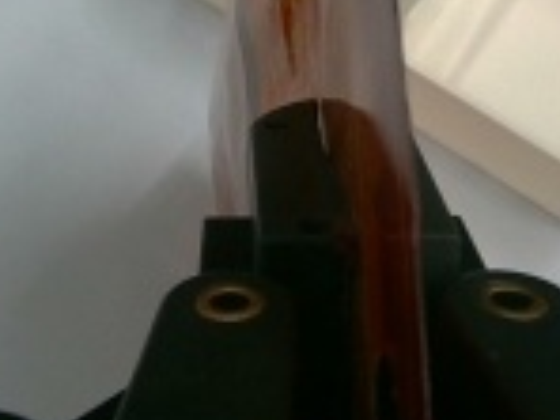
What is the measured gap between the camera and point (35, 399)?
291 millimetres

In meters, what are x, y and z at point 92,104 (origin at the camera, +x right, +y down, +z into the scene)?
(-0.077, -0.043, 0.330)

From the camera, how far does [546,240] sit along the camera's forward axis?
330 millimetres

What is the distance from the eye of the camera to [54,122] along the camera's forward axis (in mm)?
326

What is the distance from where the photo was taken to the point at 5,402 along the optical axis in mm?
289

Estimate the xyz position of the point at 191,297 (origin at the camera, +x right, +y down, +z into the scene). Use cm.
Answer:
(-0.9, 0.8, 7.9)

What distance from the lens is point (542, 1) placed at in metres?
0.365

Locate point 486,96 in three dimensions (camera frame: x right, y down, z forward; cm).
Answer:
(8.6, -4.8, 34.6)

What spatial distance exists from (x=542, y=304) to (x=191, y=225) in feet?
0.810

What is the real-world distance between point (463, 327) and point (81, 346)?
0.244 meters

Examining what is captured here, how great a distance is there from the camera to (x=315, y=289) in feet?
0.288

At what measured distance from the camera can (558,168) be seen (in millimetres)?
292

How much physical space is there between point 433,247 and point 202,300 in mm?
25

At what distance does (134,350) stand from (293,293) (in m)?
0.223

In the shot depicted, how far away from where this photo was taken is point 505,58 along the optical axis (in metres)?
0.353

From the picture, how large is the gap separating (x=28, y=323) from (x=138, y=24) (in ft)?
0.434

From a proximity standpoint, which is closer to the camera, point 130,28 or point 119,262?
point 119,262

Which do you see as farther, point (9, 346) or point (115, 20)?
point (115, 20)

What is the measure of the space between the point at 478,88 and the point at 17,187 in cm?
19.3

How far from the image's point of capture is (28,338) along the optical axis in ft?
0.975
